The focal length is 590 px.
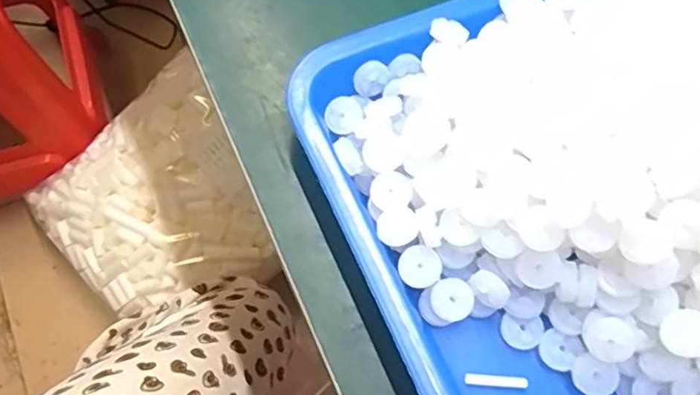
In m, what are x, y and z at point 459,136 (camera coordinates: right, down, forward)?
(0.056, -0.031, 0.305)

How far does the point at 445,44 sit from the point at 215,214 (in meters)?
0.627

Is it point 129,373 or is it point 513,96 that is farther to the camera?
point 129,373

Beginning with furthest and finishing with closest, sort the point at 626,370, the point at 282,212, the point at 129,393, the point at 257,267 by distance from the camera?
the point at 257,267 > the point at 129,393 > the point at 282,212 > the point at 626,370

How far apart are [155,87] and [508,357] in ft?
2.569

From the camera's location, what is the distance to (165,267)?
875 millimetres

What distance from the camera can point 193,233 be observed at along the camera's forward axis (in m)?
0.875

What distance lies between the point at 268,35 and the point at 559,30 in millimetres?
172

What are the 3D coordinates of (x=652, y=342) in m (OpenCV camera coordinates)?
(0.144, 0.069, 0.282)

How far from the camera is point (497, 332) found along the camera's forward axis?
0.305 meters

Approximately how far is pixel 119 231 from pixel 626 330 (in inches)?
30.72

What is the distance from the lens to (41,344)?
40.24 inches

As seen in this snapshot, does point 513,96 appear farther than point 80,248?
No

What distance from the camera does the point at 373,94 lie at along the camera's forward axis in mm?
342

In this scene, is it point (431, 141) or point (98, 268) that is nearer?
point (431, 141)

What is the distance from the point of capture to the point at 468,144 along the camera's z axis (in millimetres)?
302

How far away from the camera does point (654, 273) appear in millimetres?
271

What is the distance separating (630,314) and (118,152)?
0.817 metres

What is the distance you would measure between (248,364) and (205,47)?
33.0 centimetres

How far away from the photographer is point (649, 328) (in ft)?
0.925

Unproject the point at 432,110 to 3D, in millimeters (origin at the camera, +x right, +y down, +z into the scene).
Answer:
(44, -46, 316)

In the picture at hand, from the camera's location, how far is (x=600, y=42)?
1.083 ft

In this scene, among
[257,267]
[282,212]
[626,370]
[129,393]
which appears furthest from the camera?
[257,267]
